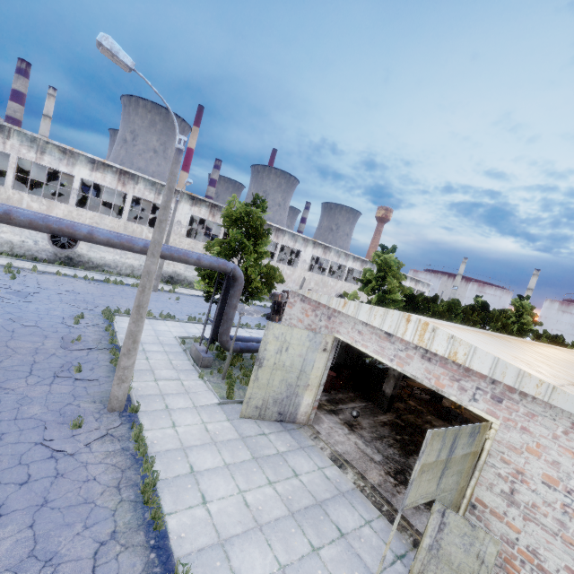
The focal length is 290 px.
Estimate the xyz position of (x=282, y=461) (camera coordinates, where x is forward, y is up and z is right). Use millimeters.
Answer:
(9344, -5679, -161)

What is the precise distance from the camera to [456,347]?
7.64 m

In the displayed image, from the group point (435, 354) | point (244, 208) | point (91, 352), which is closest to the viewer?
point (435, 354)

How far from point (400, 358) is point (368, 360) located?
16.5 m

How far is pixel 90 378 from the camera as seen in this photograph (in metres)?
10.5

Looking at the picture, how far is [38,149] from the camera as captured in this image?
23047 millimetres

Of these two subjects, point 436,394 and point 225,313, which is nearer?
point 225,313

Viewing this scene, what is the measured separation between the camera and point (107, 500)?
645 centimetres

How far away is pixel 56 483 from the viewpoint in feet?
21.3

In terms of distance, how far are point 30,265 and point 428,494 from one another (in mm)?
29793

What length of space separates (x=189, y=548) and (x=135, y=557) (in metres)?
1.02

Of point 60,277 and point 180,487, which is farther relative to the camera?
point 60,277

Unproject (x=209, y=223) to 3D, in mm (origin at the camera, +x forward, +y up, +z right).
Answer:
(47625, 10492, -12874)

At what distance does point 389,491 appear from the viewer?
9.26m

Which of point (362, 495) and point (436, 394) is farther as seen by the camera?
point (436, 394)

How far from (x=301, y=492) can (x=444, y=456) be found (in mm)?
4341

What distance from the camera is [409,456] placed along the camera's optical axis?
1160cm

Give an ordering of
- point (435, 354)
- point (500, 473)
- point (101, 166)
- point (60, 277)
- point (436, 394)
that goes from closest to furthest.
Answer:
point (500, 473) → point (435, 354) → point (436, 394) → point (60, 277) → point (101, 166)

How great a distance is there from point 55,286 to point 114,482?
18.0 metres

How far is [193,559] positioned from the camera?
19.1ft

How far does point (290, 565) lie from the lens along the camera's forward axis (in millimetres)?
6238

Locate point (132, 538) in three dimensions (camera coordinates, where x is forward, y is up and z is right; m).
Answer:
(5.86, -5.13, -3.16)

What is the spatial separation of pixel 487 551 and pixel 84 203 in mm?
55685
